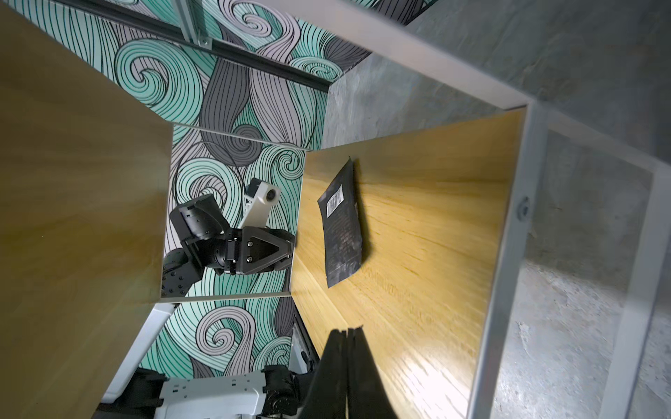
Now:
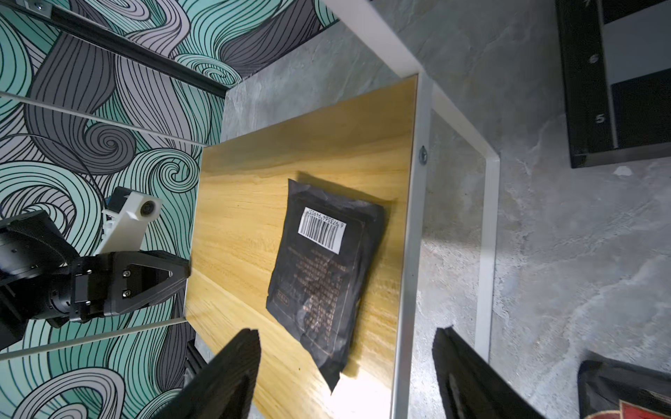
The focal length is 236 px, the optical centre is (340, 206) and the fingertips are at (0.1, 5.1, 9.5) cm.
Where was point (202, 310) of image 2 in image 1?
[300, 289]
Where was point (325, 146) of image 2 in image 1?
[409, 175]
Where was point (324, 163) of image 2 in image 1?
[406, 193]
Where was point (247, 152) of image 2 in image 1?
[340, 163]
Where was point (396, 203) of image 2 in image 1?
[481, 261]
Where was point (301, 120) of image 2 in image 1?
[388, 140]
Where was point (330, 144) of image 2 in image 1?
[413, 174]
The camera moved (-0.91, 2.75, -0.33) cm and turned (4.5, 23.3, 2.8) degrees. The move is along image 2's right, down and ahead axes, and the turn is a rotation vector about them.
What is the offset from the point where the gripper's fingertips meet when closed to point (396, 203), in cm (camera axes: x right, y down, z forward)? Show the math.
Same point in image 1: (481, 261)
Lens distortion: small
Corrected for the turn = (481, 261) rotated by (-4.5, -23.3, -2.8) degrees = (375, 268)
Parallax in y = 268 - 203 = 65 px
Pixels from centre = 268 - 206 = 62 px
Depth = (focal length × move down - pixels from centre × move ahead) / parallax = (236 × 2.75 - 62 × (-0.33)) / 65 = (649 - (-20.46)) / 65 = 669.46 / 65 = 10.3 cm
Right of the camera = (x - centre x) × depth / focal length = (396 - 340) × 10.3 / 236 = 2.4 cm
Down from the camera = (y - centre y) × depth / focal length = (203 - 206) × 10.3 / 236 = -0.1 cm
From the fingertips = (right, down, depth) - fingertips = (2.4, -0.1, 10.3) - (0.1, 5.1, 9.5) = (2.3, -5.2, 0.8) cm
Between the fingers? no
